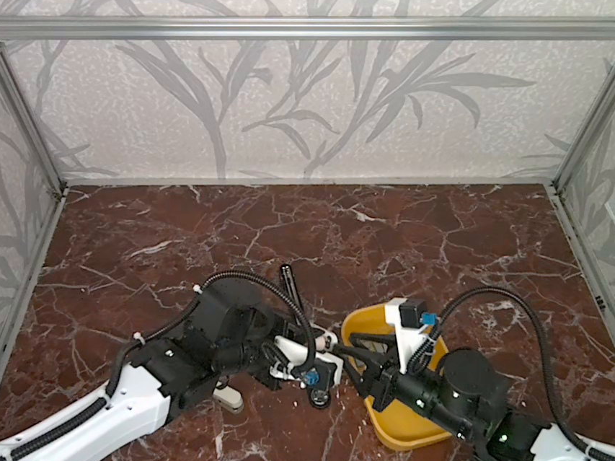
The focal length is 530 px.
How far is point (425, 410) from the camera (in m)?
0.686
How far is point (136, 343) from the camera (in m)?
0.616
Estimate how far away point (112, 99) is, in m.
1.101
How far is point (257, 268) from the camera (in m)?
1.085
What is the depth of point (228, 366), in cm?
64.7
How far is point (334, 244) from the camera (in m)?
1.126
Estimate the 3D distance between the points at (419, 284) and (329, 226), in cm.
23.0
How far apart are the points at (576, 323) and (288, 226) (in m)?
0.601
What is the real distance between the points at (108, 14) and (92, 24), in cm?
3.7
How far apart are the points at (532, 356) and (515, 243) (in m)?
0.265
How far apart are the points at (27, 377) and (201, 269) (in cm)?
36.8
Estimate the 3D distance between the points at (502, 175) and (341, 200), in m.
0.411
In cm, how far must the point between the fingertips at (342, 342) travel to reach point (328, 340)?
2.1
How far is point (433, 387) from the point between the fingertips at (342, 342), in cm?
14.6
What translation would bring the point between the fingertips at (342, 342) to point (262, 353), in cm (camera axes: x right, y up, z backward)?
-11.2, 0.6, 9.5
